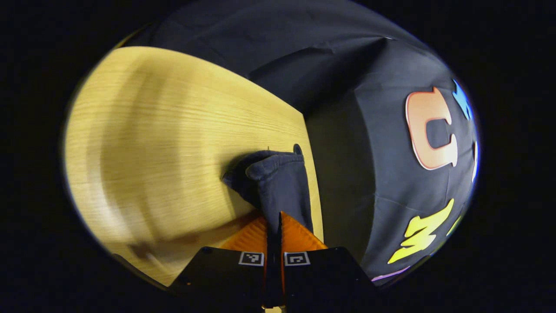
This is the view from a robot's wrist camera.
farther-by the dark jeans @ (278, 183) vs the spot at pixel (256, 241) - 0.10 m
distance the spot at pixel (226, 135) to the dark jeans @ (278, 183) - 0.10 m
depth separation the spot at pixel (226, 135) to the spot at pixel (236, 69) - 0.25 m
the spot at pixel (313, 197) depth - 0.38 m
